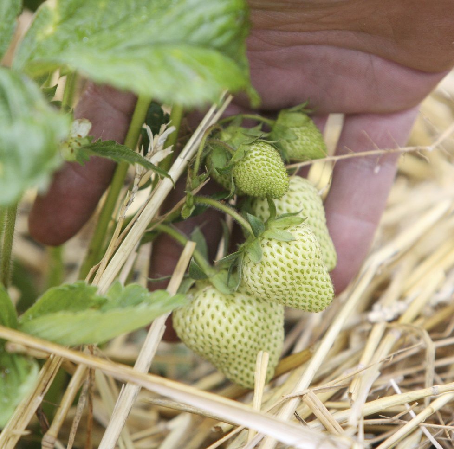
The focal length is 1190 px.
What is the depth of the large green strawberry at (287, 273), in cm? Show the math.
Opposite edges: (242, 279), (331, 279)
True size ≈ 2.3 cm
Size in pixels = 331 − 242 = 89 px
Distance = focal length × true size / size in pixels = 1190 × 2.3 / 89 = 30.8 cm
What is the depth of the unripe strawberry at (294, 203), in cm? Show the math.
Opposite edges: (254, 200), (336, 263)
True size ≈ 2.8 cm
Size in pixels = √((336 − 254)² + (263 − 200)²) = 103 px
Distance = focal length × true size / size in pixels = 1190 × 2.8 / 103 = 32.3 cm
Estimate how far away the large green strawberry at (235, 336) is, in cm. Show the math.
Opposite edges: (172, 314), (281, 353)
True size ≈ 3.1 cm
Size in pixels = √((281 − 172)² + (353 − 314)²) = 116 px
Distance = focal length × true size / size in pixels = 1190 × 3.1 / 116 = 31.8 cm
